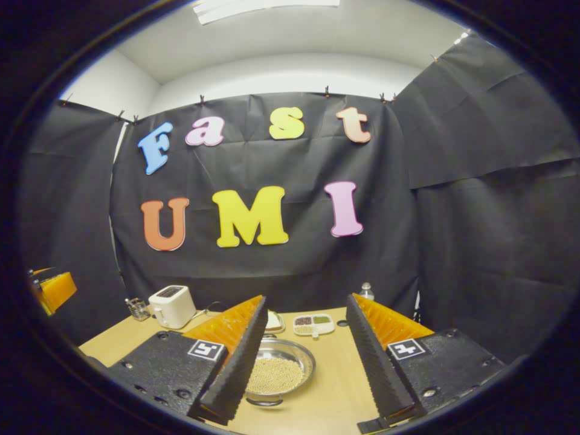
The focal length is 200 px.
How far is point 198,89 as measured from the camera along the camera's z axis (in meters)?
1.139

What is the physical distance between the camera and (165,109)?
1.083 meters

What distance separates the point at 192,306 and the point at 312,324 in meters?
0.561

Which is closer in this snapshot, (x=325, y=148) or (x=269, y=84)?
(x=325, y=148)

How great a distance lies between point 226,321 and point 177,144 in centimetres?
117.2

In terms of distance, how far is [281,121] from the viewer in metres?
1.003

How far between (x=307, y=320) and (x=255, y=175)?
81.0cm

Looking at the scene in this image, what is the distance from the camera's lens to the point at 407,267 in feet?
2.987

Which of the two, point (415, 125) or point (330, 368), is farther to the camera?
point (415, 125)

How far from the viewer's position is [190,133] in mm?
941

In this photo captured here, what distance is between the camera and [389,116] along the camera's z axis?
3.216 feet

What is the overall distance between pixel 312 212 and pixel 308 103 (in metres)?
0.788

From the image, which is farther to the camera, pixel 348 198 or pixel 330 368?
pixel 348 198

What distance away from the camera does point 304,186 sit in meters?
0.963

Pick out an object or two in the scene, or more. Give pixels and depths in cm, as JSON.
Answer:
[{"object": "toaster", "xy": [171, 306], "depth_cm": 58.7}]

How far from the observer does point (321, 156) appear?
0.971m

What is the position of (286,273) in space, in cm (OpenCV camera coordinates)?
(-2.2, 31.6, 92.6)

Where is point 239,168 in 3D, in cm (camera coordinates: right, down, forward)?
(-26.7, -29.2, 96.8)
